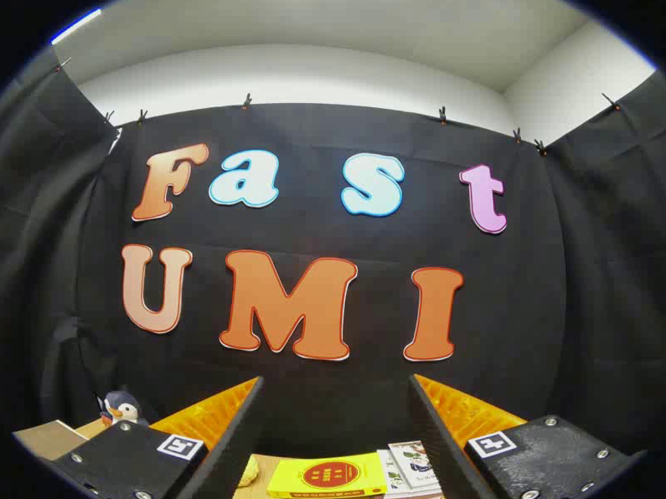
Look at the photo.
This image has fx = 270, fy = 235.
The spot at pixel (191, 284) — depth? About 768 mm from the camera.
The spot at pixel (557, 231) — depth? About 818 mm from the camera.
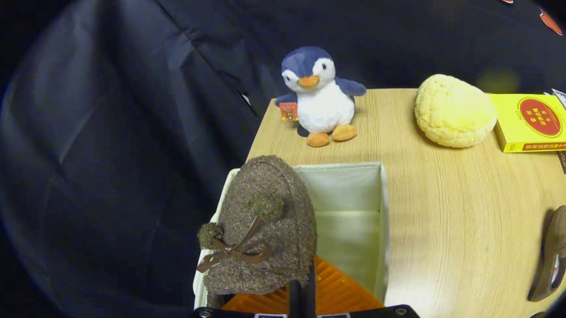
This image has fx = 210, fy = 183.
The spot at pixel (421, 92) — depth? About 351 mm from the camera.
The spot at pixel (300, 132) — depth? About 505 mm from the camera.
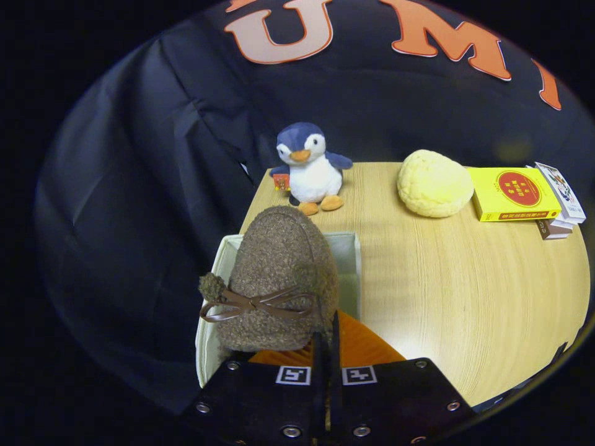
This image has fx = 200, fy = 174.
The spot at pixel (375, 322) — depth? About 298 mm from the camera.
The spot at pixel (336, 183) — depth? About 447 mm from the camera.
